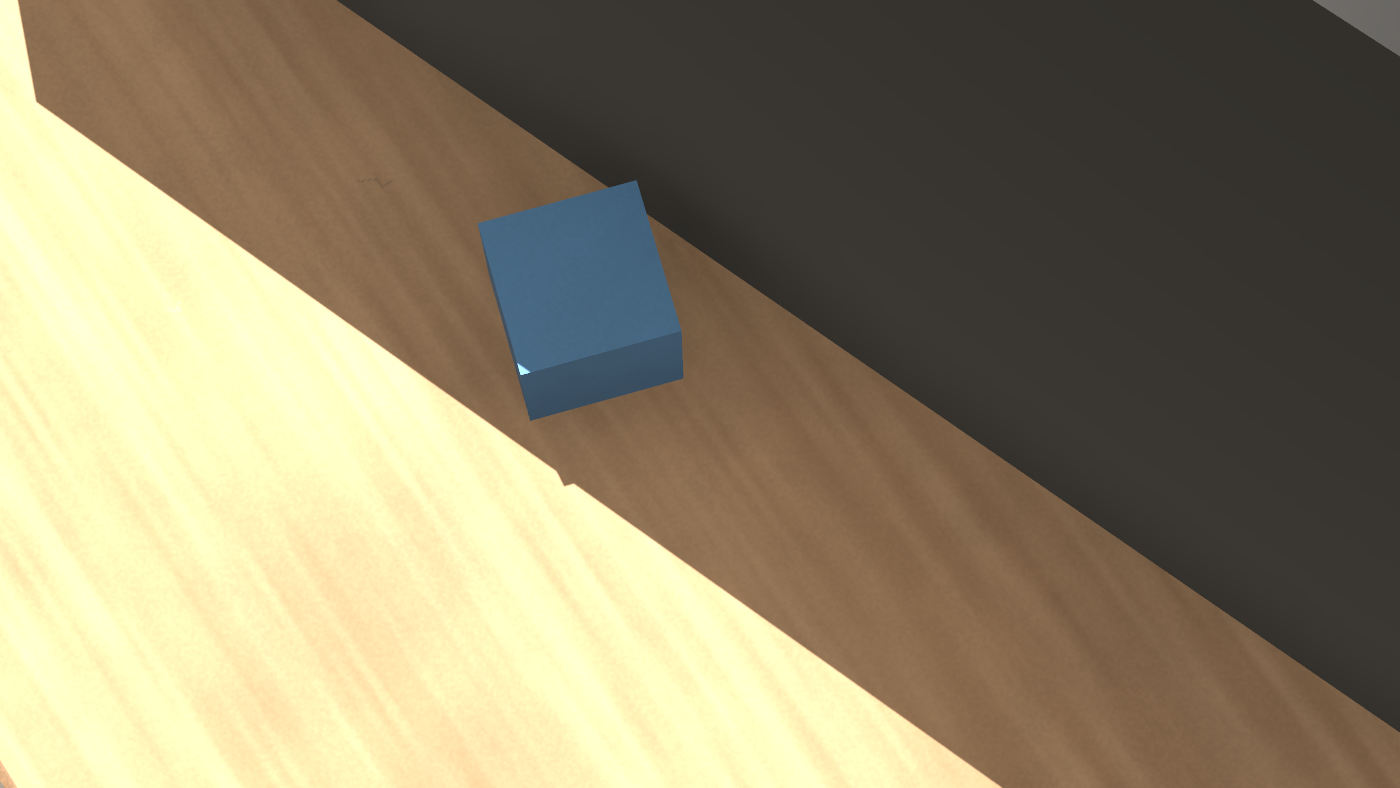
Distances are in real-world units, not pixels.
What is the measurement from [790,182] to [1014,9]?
114mm

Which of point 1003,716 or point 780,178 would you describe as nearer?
point 780,178

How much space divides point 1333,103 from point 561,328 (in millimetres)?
199

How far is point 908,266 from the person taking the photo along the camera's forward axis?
492 mm

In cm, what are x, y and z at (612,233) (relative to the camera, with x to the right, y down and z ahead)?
(-1.5, -2.7, 53.0)

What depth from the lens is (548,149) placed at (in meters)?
0.564

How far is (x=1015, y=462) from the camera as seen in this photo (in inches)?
21.41

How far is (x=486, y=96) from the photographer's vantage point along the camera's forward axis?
1.845 feet

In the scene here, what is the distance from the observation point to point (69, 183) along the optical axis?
0.562 m

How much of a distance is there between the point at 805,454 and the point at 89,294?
128mm

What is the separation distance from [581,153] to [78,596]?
0.115m

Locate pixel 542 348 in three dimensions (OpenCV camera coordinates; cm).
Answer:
(-2.6, -0.7, 52.4)

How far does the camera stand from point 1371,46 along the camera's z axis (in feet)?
1.094

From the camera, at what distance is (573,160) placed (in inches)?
22.09

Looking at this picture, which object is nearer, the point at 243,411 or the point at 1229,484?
the point at 1229,484

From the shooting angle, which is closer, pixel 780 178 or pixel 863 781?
pixel 780 178

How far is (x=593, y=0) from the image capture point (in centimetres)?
48.1

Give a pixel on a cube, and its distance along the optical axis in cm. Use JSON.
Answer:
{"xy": [583, 300], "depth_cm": 52.7}
